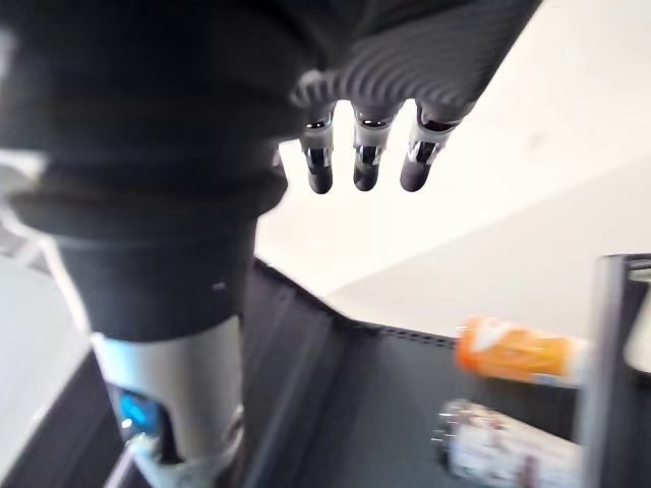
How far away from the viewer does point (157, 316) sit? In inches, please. 2.5 inches.
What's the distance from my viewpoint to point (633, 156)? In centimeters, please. 36.3 centimeters.
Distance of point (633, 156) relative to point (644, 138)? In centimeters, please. 2.1 centimeters.
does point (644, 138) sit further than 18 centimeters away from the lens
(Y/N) Y.
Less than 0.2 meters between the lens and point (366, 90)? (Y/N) Y.
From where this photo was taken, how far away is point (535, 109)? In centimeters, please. 39.4 centimeters.
